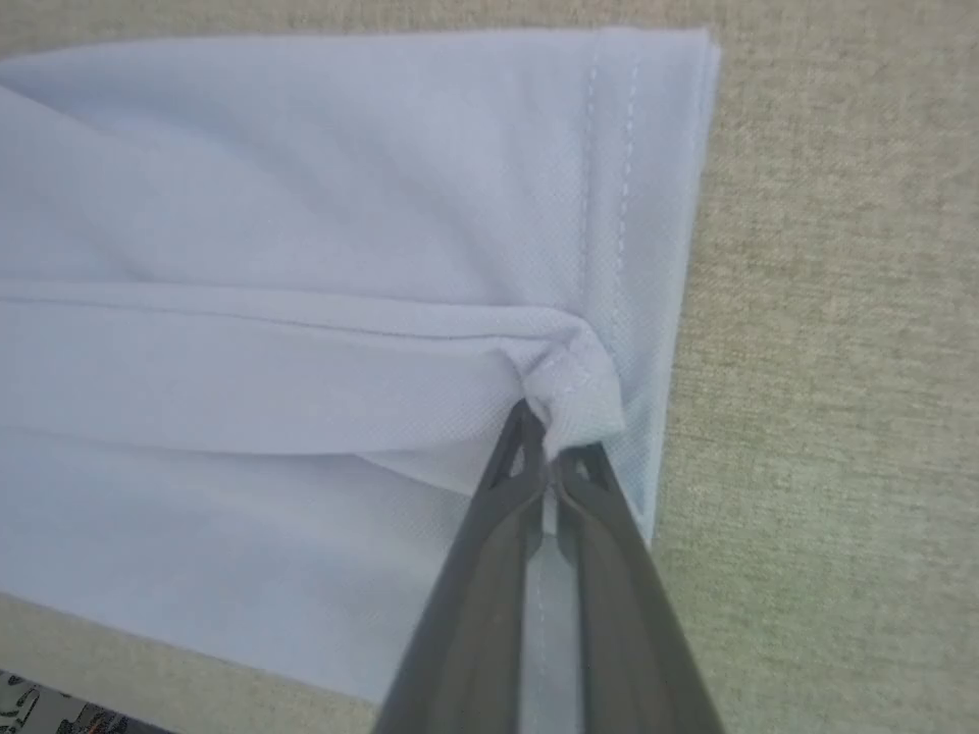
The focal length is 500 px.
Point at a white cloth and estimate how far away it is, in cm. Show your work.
Pixel: (255, 251)
Opposite edges: (297, 38), (297, 678)
Size in the image = 678 − 38 = 640 px
True size ≈ 14.9 cm
Distance from the camera = focal length × true size ÷ size in the image = 500 × 14.9 ÷ 640 = 11.6 cm
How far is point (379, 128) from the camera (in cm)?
9.7
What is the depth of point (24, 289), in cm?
12.2
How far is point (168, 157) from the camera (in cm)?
10.9
